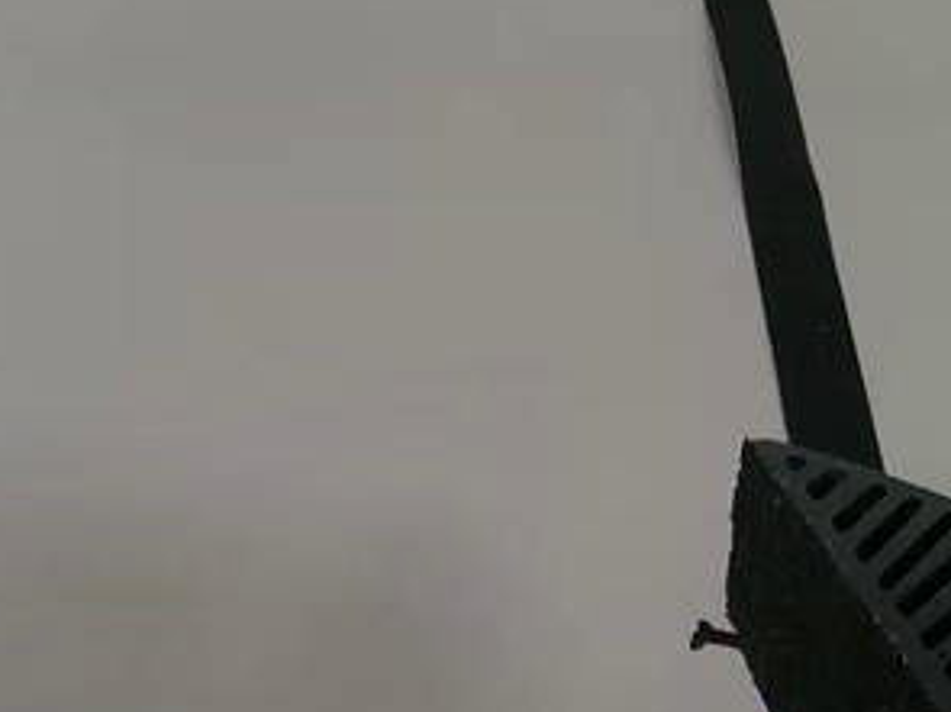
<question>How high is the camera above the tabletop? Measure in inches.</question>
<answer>10.6</answer>
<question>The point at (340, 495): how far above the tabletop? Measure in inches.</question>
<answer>0.0</answer>
